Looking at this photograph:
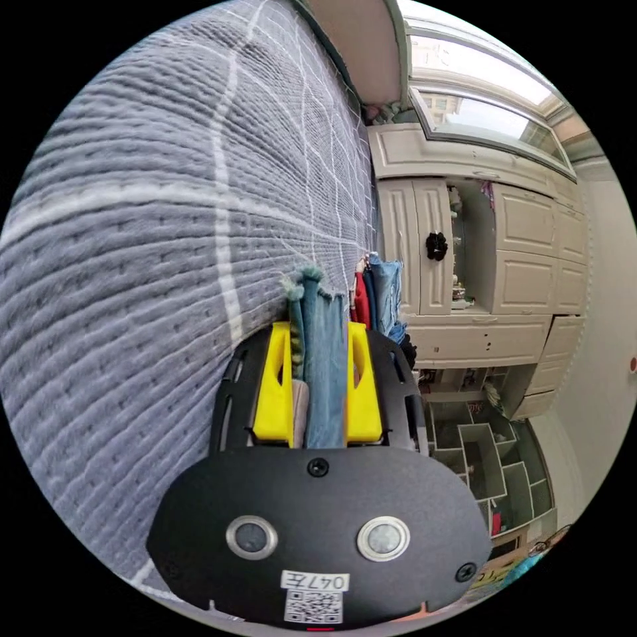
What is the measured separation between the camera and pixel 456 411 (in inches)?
122.21

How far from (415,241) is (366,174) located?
34.15 inches

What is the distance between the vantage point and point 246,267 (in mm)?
194

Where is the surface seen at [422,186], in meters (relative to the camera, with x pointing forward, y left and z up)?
(1.503, -1.089, 1.463)

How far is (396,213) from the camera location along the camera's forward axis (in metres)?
1.717

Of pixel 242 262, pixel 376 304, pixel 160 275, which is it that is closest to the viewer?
pixel 160 275

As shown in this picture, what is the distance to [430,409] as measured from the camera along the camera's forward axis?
10.311 feet

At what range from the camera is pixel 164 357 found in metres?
0.108

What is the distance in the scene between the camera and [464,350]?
1986 millimetres

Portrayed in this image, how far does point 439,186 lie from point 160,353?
7.984 ft

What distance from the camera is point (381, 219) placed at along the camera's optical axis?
5.996 feet

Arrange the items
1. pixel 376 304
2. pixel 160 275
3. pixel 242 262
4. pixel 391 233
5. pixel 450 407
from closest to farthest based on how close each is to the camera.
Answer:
pixel 160 275 → pixel 242 262 → pixel 376 304 → pixel 391 233 → pixel 450 407

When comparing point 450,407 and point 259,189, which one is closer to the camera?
point 259,189

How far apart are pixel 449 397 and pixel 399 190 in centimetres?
372.6

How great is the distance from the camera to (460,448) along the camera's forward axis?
6.944 ft

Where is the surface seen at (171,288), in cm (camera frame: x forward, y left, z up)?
(11.2, 11.1, 2.6)

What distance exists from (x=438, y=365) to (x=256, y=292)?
2.630m

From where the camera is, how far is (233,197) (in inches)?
6.17

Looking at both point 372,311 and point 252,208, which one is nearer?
point 252,208

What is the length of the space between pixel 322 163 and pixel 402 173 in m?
1.683

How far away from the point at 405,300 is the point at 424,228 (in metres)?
0.846

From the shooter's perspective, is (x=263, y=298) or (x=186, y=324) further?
(x=263, y=298)

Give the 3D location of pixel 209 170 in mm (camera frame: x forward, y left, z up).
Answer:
(119, 102, 141)
